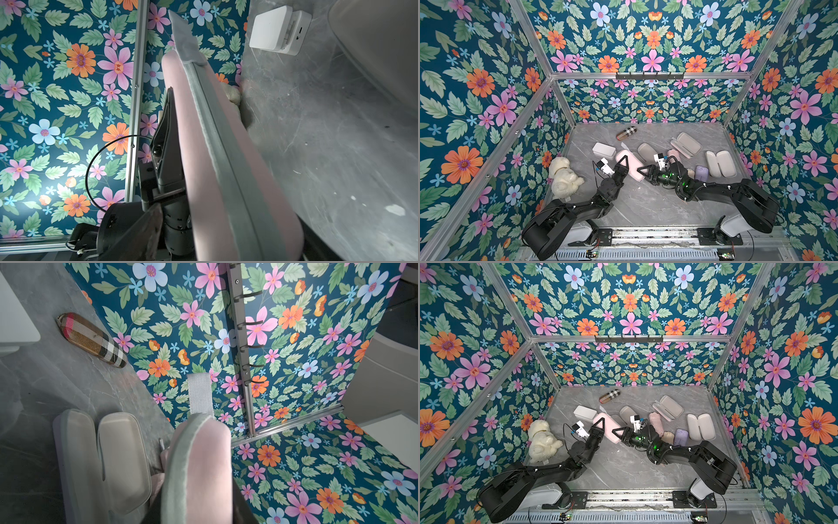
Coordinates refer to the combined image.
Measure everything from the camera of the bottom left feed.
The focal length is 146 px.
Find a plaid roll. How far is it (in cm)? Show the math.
Position in the image: (91, 340)
Edge pixels: (85, 350), (99, 329)
Span in pixels = √((99 - 85)² + (350 - 329)²) = 25 px
True span ≈ 5.2 cm
Depth = focal length · true span / span in pixels = 146 · 5.2 / 25 = 30.4 cm
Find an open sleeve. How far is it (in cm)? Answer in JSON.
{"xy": [101, 455], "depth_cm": 27.1}
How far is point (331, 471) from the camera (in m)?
0.687
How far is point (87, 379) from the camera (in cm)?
29.1
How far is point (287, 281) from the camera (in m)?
0.433
